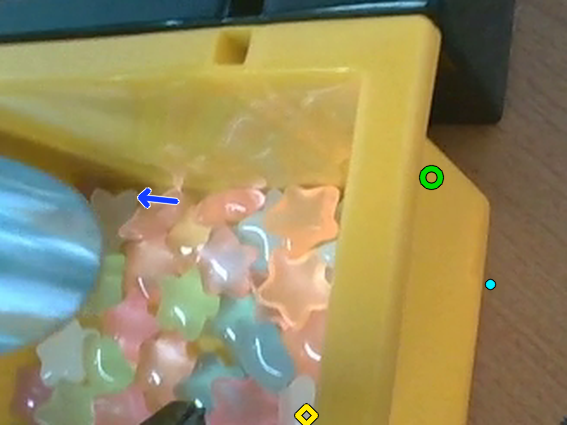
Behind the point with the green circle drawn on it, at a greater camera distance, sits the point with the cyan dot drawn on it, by 3.6cm.
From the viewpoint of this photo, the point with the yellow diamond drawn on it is 16.5cm away.
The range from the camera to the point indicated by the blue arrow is 21.5cm.
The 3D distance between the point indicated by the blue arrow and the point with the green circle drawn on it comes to 11.4cm.
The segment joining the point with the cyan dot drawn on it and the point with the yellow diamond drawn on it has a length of 5.5cm.
